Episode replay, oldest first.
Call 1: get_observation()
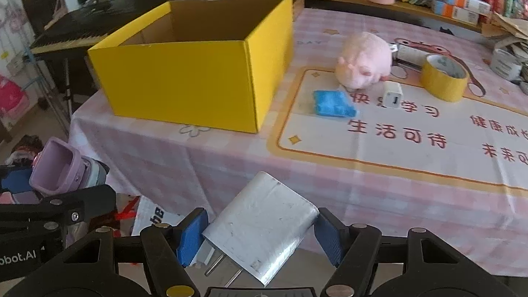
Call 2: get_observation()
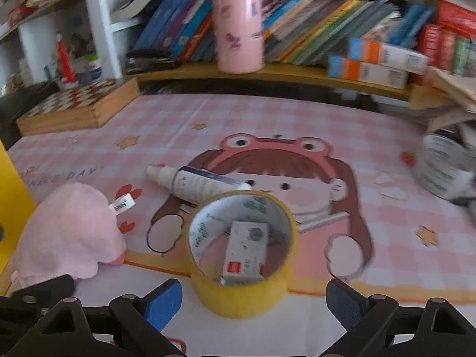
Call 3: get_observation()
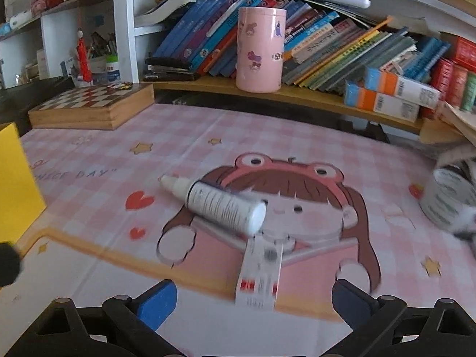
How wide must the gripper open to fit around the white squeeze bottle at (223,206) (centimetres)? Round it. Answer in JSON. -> {"result_cm": 3}
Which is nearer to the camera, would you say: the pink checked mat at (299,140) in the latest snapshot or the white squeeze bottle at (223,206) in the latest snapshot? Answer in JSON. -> {"result": "white squeeze bottle"}
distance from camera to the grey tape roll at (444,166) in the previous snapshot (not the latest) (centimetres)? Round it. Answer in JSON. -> {"result_cm": 24}
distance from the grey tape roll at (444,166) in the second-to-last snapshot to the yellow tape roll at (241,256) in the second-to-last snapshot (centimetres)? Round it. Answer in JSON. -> {"result_cm": 24}
